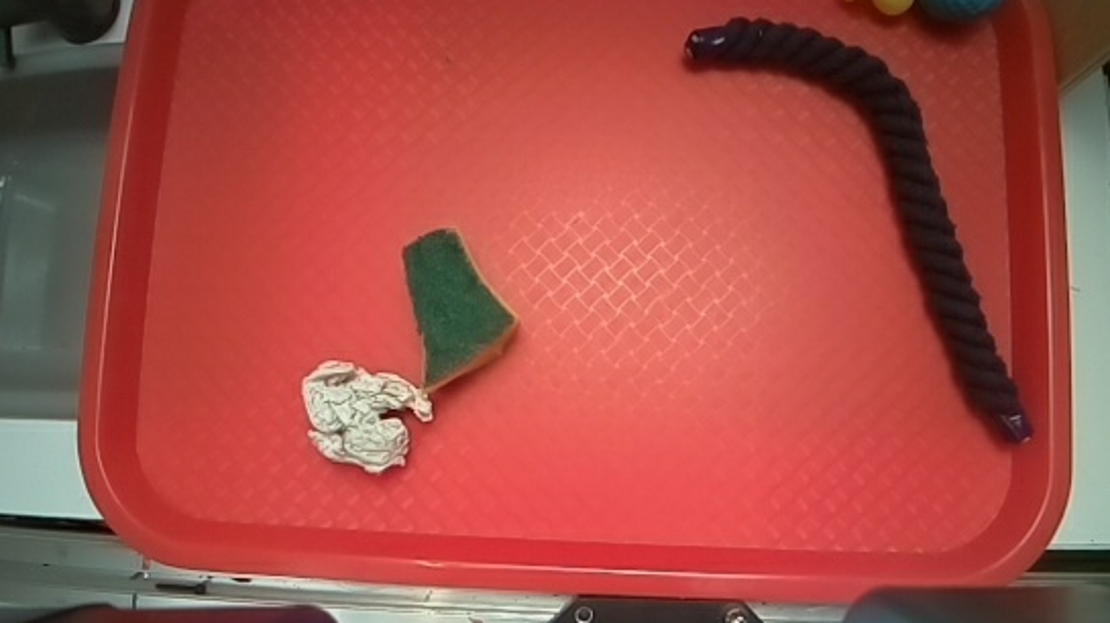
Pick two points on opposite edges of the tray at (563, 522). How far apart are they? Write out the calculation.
True span ≈ 40.5 cm
Edge pixels: (98, 257), (1062, 257)
Span in the image = 1062 − 98 = 964 px
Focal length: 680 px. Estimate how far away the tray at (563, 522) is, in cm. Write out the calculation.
Depth = focal length × true span / span in the image = 680 × 40.5 / 964 = 28.6 cm
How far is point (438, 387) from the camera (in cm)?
28.2
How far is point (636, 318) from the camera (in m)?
0.282
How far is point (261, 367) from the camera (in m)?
0.286
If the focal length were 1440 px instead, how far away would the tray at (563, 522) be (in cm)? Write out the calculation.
Depth = focal length × true span / span in the image = 1440 × 40.5 / 964 = 60.5 cm
